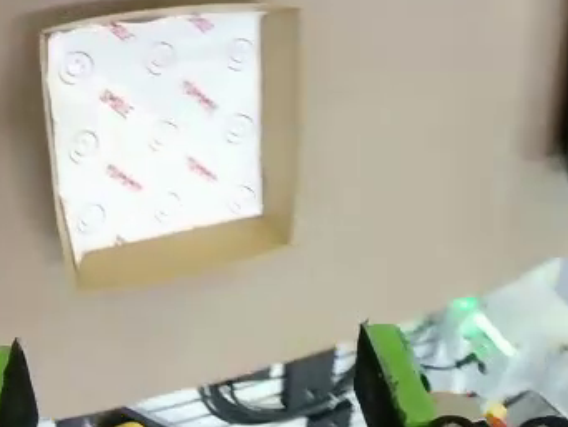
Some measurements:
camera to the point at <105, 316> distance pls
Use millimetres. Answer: 357
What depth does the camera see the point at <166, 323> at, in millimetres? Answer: 382
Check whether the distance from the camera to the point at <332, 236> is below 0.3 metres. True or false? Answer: False
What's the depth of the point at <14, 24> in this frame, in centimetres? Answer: 25.4
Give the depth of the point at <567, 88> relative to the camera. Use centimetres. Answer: 46.7
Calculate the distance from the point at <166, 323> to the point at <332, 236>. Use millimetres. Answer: 126
